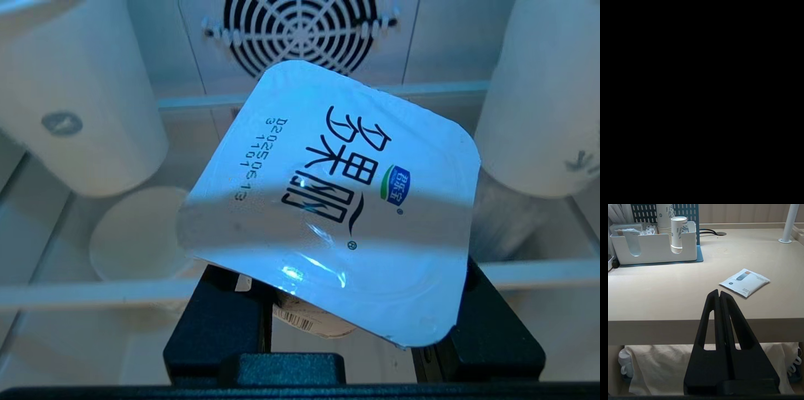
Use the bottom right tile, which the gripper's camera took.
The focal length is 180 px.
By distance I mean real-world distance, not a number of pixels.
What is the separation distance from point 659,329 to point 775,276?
1.267ft

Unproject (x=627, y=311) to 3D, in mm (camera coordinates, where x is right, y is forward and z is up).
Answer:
(-196, 440, -23)

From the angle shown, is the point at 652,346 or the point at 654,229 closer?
the point at 654,229

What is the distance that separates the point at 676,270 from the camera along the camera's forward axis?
598 millimetres

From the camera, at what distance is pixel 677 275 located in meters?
0.575

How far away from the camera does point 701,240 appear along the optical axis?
81.7 cm

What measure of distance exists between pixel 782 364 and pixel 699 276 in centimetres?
49.0

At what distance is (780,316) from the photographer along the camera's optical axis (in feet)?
1.379

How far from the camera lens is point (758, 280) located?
52.8 centimetres

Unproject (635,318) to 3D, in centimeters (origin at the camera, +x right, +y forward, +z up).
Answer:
(-16.9, 41.8, -4.0)

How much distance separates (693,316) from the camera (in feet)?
1.382

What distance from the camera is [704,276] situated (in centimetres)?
56.4

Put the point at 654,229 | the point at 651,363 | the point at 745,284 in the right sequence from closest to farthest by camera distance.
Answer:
the point at 745,284 < the point at 654,229 < the point at 651,363

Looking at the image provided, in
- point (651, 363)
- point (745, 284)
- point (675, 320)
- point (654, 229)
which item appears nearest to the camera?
point (675, 320)

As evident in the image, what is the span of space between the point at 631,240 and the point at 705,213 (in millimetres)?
487

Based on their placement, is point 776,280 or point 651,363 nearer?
point 776,280

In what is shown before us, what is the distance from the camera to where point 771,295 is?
48.3cm

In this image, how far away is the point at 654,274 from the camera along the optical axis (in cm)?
58.0

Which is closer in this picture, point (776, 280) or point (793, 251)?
point (776, 280)

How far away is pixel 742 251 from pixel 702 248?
0.169 meters

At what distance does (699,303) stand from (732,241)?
46.7 cm

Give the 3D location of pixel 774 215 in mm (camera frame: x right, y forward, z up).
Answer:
(361, 933, 457)

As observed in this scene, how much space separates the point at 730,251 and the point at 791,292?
12.60 inches
